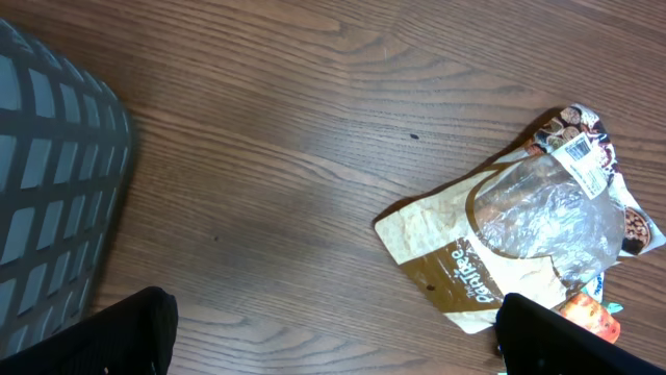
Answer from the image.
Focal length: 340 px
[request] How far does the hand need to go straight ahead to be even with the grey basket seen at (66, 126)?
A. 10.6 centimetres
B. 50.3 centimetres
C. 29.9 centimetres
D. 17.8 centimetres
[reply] A
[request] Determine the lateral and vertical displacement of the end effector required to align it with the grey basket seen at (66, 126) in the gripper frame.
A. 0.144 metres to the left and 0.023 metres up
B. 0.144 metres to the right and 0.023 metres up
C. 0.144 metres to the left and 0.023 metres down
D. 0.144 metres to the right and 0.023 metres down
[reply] A
